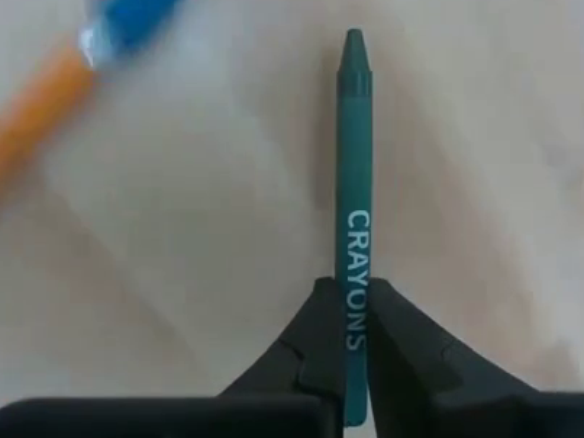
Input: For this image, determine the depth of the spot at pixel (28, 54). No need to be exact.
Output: approximately 96 mm
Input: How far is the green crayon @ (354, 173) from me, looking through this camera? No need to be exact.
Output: approximately 102 mm
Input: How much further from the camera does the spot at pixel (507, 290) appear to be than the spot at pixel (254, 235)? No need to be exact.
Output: approximately 22 mm
